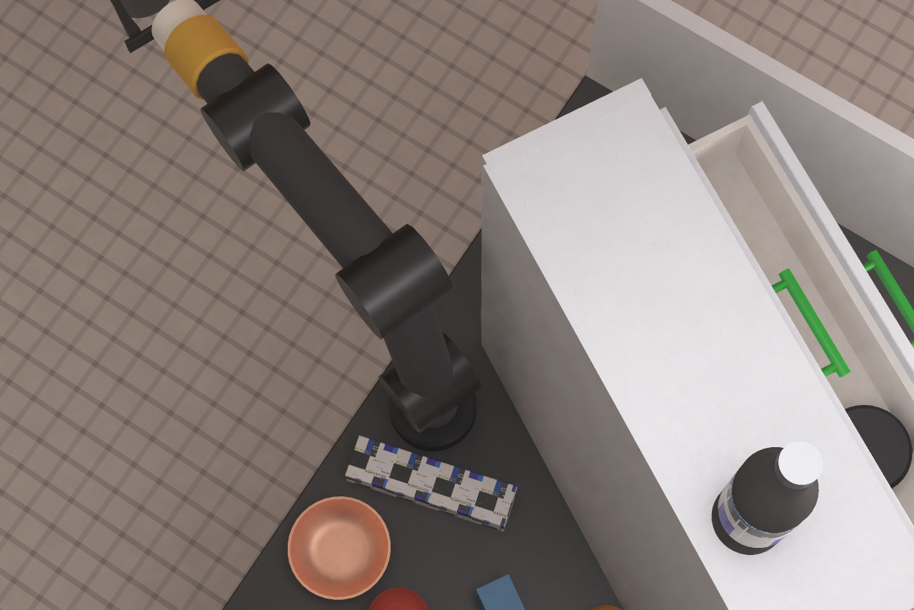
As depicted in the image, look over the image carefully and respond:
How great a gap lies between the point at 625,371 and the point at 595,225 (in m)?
0.130

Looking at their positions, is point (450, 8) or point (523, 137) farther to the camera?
point (450, 8)

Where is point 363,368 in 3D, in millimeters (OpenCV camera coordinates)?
(-151, 103, 2757)

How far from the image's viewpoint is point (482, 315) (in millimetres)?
1908

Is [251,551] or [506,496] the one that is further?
[251,551]

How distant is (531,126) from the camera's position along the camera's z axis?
2872 millimetres

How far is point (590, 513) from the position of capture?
1.830 metres

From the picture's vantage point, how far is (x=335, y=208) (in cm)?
166.5

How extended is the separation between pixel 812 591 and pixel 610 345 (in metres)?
0.256

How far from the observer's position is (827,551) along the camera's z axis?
136.7 cm

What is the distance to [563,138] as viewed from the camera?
1.469 m

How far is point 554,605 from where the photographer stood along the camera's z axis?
6.386 feet

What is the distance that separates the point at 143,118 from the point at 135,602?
0.813 meters

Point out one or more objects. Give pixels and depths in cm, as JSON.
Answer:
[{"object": "bottle", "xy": [767, 497], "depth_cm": 120.8}]

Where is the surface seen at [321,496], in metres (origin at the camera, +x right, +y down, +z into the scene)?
(-0.158, 0.223, 1.985)

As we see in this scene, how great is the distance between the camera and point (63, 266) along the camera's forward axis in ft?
9.226

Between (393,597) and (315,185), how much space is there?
0.495 metres

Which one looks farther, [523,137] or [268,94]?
[268,94]
